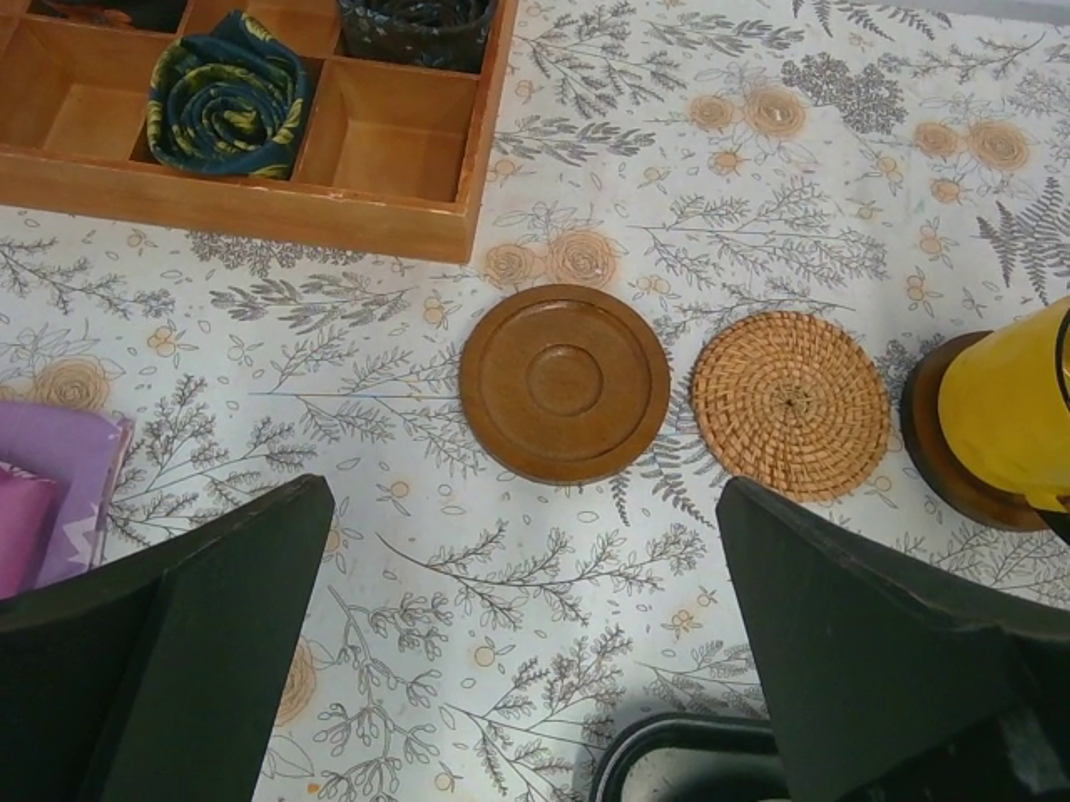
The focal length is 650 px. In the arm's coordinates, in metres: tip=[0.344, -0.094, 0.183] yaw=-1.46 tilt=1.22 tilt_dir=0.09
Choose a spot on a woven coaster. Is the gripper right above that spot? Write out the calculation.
Woven coaster: at (789, 400)
Going straight down, the gripper lands at: (505, 571)
Gap right in the image ~ 0.149 m
Gap up in the image ~ 0.089 m
Image right, in the arm's axes = (cos(yaw), sin(yaw)) = (cos(-1.46), sin(-1.46)) = (0.111, -0.994)
Image up, in the arm's axes = (-sin(yaw), cos(yaw)) = (0.994, 0.111)
Move = gap right * image right + gap up * image up = 0.149 * (0.111, -0.994) + 0.089 * (0.994, 0.111) = (0.105, -0.138) m
Target = tip + move = (0.344, -0.094) + (0.105, -0.138) = (0.449, -0.232) m
Length of the move = sqrt(0.105**2 + (-0.138)**2) = 0.173 m
Lined up (within 0.02 m)? 0.173 >= 0.02, so no
